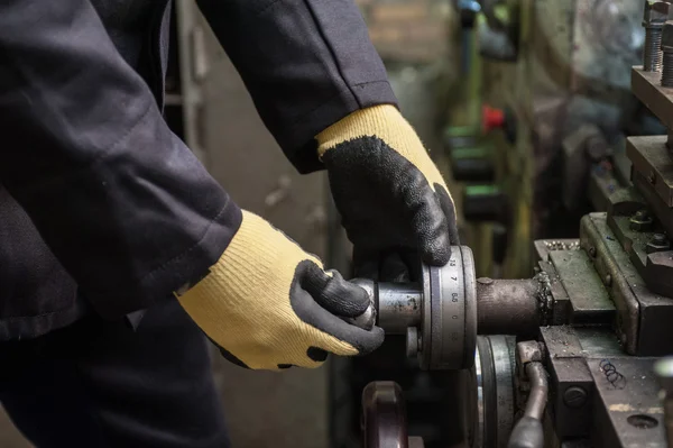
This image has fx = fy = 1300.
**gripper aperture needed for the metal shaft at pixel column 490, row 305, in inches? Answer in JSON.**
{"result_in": 2.0}

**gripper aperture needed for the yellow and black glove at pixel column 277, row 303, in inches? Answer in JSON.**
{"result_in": 4.7}

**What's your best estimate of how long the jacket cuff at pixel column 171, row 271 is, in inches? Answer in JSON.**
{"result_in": 5.8}

